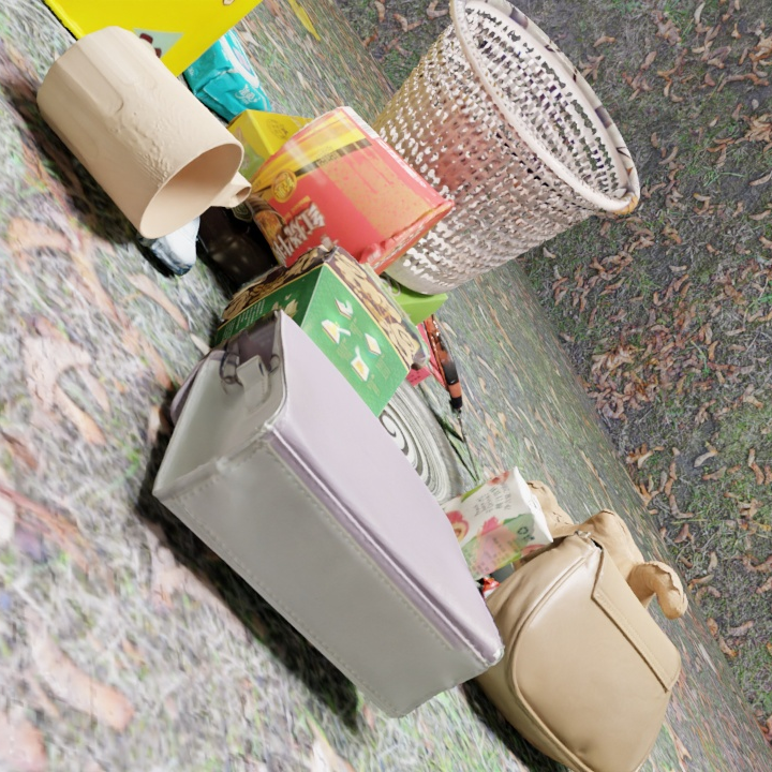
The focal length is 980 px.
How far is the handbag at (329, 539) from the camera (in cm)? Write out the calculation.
Edge pixels: (199, 361), (468, 681)
True span ≈ 23.7 cm
Span in the image = sqrt((468 - 199)^2 + (681 - 361)^2) = 418 px
Distance = focal length * true span / span in the image = 980 * 23.7 / 418 = 55.6 cm
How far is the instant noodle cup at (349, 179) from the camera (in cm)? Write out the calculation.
Edge pixels: (281, 144), (396, 260)
True span ≈ 12.3 cm
Span in the image = sqrt((396 - 281)^2 + (260 - 144)^2) = 163 px
Distance = focal length * true span / span in the image = 980 * 12.3 / 163 = 74.0 cm
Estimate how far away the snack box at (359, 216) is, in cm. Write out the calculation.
Edge pixels: (237, 116), (441, 305)
True span ≈ 25.4 cm
Span in the image = sqrt((441 - 237)^2 + (305 - 116)^2) = 278 px
Distance = focal length * true span / span in the image = 980 * 25.4 / 278 = 89.5 cm
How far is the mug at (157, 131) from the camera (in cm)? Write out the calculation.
Edge pixels: (84, 36), (227, 207)
True span ≈ 14.4 cm
Span in the image = sqrt((227 - 84)^2 + (207 - 36)^2) = 223 px
Distance = focal length * true span / span in the image = 980 * 14.4 / 223 = 63.3 cm
